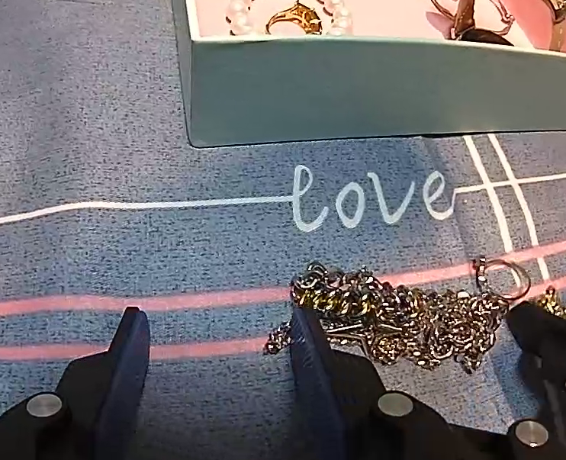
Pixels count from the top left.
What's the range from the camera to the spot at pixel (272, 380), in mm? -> 123 millimeters.
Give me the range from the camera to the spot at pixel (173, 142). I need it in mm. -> 156 millimeters.
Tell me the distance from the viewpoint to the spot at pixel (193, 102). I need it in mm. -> 137 millimeters.
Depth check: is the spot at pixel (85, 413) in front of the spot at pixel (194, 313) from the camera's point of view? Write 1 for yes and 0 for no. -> 1
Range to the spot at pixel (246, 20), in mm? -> 188 millimeters.
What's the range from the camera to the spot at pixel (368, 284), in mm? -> 143 millimeters.
